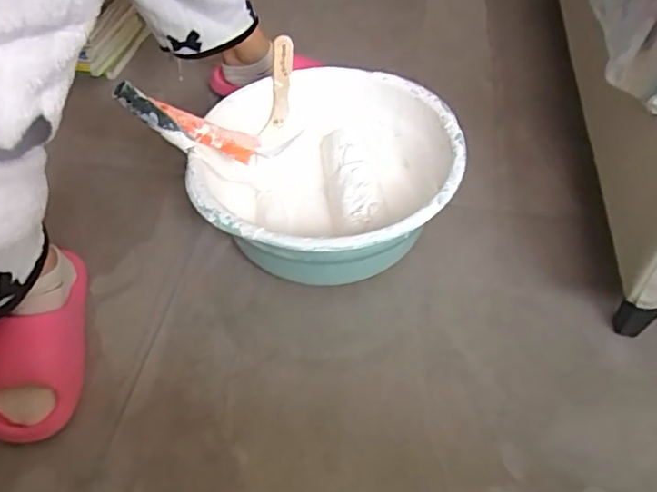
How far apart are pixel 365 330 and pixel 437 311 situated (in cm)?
9.4

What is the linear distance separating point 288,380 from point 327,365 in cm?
4.9

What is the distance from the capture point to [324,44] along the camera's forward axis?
125.1cm

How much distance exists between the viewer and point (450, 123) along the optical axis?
75.5 cm

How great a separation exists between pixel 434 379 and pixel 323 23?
882 millimetres

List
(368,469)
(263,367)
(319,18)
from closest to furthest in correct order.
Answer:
1. (368,469)
2. (263,367)
3. (319,18)

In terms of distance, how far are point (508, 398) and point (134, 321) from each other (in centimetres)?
45.0

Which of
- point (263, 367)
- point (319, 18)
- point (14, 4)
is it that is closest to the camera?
point (14, 4)

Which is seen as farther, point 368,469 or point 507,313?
point 507,313

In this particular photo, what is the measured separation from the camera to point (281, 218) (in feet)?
2.674

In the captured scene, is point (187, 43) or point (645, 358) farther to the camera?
point (187, 43)

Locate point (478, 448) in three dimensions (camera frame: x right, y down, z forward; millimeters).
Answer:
(148, 202, 621)

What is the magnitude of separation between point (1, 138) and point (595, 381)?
66.7cm

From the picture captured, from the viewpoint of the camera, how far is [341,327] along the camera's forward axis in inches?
28.79

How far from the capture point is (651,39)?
568 millimetres

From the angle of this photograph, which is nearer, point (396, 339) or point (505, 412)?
point (505, 412)

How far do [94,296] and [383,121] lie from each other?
483mm

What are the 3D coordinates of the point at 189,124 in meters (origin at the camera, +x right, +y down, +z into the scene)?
(-0.175, -0.153, 0.711)

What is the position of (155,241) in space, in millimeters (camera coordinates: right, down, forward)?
(-251, -6, 825)

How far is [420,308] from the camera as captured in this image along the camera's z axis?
2.462ft

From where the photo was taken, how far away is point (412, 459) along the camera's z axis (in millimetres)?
614

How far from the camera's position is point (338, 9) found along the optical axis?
125.5 cm

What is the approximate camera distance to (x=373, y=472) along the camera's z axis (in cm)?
60.4
